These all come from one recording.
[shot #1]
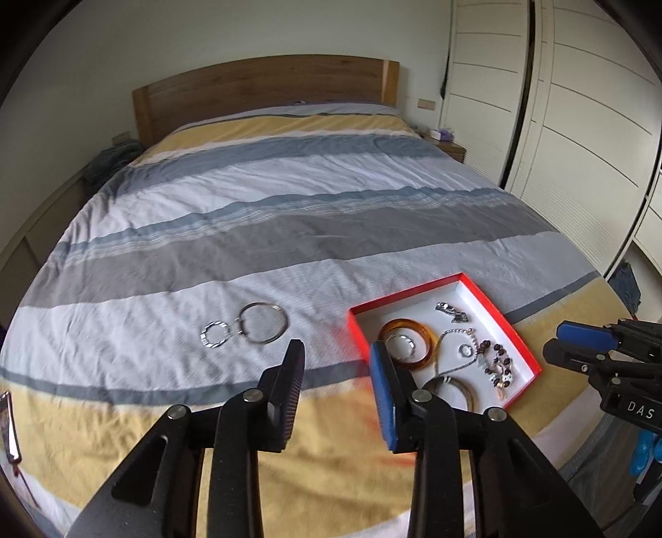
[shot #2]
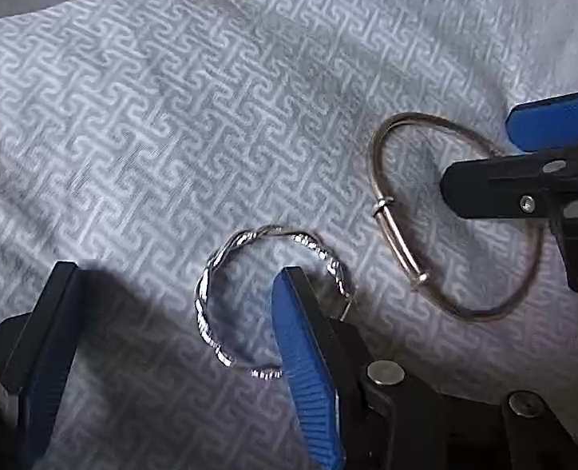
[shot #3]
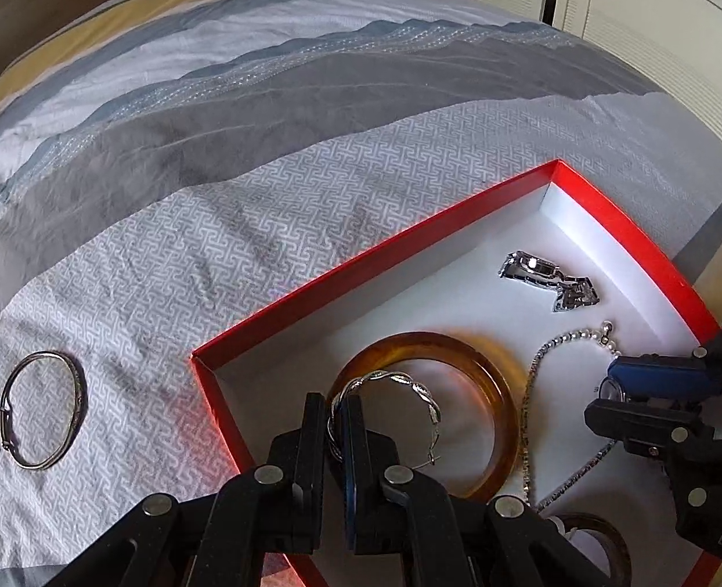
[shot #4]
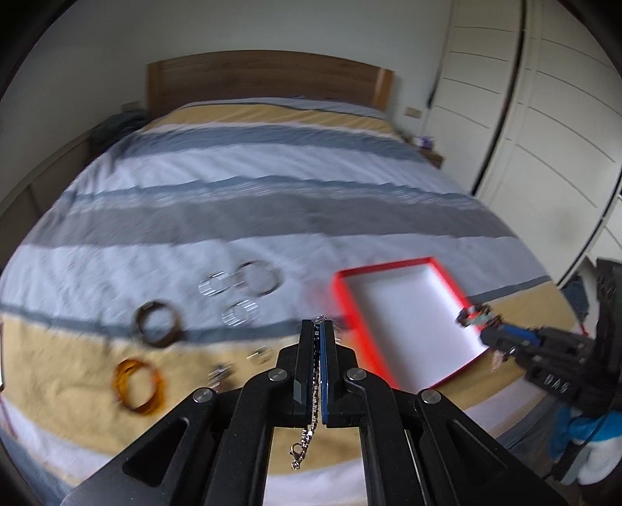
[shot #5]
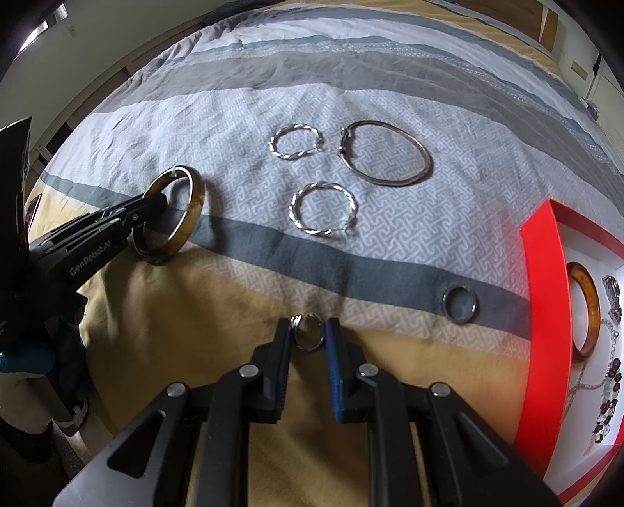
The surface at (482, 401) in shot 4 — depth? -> approx. 9.9 in
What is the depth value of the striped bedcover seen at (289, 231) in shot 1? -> approx. 18.8 in
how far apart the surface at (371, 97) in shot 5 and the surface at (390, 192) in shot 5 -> approx. 4.8 in
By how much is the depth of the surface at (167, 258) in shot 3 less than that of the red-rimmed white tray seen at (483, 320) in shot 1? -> 7.0 in
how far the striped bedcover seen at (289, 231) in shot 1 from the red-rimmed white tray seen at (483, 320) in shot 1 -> approx. 14.9 in
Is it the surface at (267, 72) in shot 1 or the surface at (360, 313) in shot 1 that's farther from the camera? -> the surface at (267, 72) in shot 1
